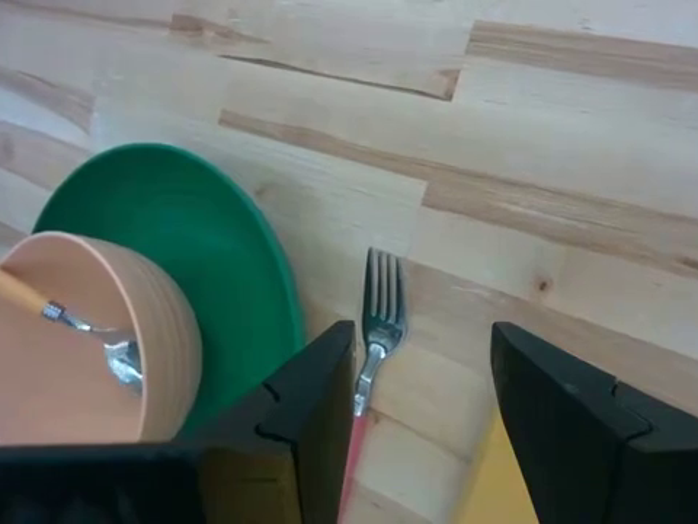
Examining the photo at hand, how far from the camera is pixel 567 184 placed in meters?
0.22

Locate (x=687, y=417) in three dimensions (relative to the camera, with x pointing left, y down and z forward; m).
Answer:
(-0.046, 0.021, 0.060)

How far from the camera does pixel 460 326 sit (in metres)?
0.25

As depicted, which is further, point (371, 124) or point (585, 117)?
point (371, 124)

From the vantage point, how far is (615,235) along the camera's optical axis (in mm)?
213

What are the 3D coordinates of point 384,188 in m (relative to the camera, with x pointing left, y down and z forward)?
(-0.021, -0.042, 0.269)

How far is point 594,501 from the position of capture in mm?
64

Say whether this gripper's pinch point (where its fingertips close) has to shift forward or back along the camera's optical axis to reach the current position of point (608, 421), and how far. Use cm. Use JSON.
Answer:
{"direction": "back", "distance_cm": 4.7}

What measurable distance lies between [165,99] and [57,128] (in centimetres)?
12.2

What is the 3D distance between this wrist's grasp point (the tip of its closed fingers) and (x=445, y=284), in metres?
0.15

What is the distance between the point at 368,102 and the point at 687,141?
0.536ft

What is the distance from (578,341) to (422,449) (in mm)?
104

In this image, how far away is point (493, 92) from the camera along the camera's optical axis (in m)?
0.24

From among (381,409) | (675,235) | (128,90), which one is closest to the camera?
(675,235)

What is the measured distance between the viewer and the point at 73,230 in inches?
14.15

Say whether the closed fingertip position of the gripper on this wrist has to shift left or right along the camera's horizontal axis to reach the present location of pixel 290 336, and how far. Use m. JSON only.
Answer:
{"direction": "left", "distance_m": 0.053}

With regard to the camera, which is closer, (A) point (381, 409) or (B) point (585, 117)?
(B) point (585, 117)

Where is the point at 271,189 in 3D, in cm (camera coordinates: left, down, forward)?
(4.9, -4.6, 30.6)

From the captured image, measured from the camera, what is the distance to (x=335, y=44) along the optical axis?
284mm

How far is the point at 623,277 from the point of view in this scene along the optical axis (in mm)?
212

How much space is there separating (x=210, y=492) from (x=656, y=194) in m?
0.23

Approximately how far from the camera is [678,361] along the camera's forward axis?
201mm

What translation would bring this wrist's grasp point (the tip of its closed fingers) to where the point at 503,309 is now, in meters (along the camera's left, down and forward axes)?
(-0.060, 0.006, 0.130)

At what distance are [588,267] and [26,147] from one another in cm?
45.3

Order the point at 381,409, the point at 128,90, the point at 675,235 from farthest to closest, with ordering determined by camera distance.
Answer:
the point at 128,90 > the point at 381,409 > the point at 675,235

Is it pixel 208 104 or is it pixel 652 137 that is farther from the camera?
pixel 208 104

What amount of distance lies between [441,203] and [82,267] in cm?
21.7
